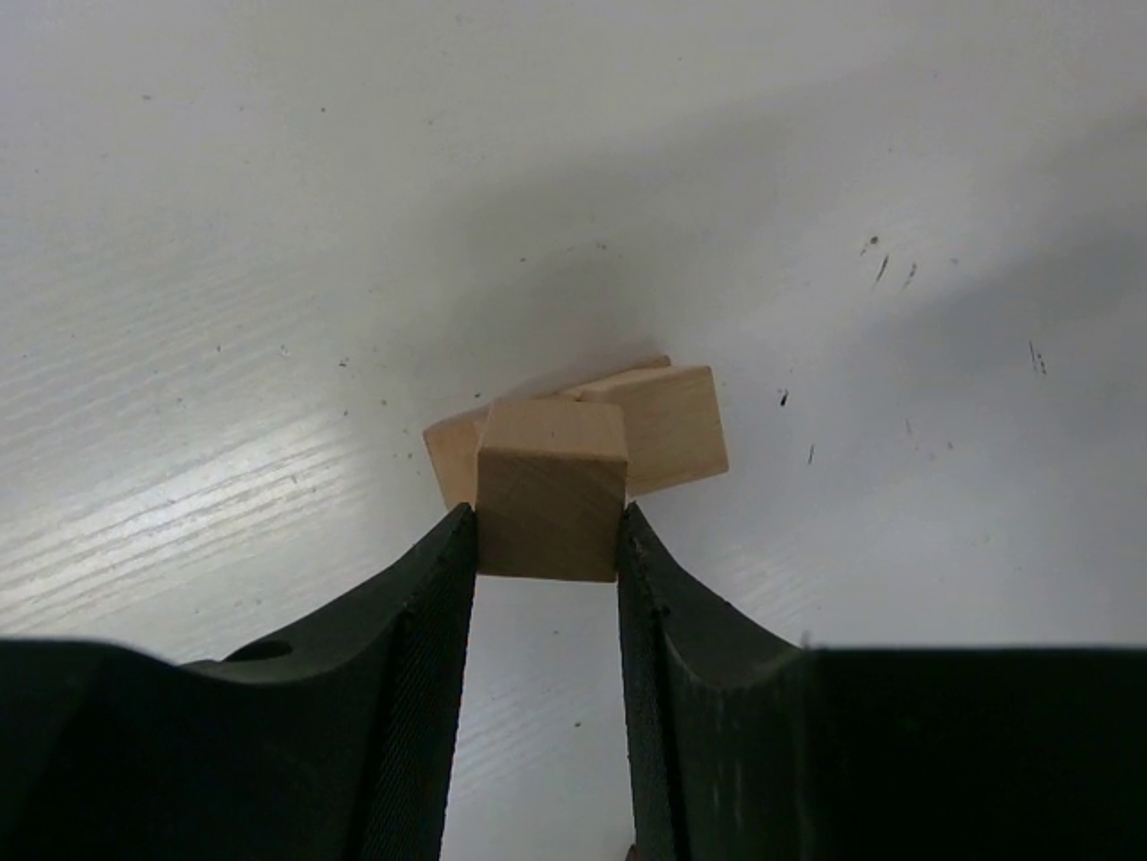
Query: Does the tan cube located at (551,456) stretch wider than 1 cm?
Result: Yes.
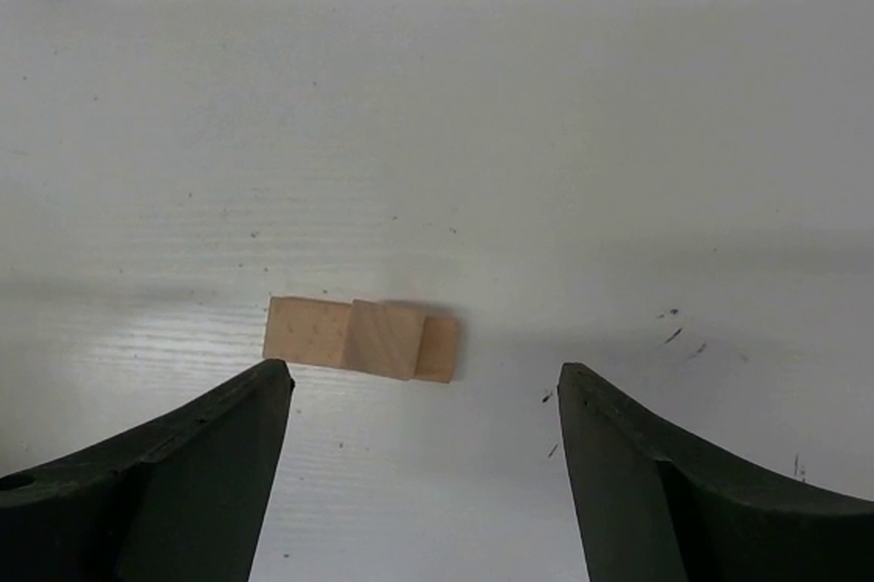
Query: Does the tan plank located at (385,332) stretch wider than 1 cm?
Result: Yes.
